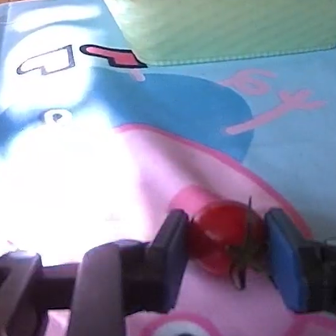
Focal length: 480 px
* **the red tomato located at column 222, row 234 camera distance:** 143 millimeters.
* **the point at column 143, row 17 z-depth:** 234 millimeters.
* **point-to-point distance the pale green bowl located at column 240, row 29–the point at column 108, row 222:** 129 millimeters.
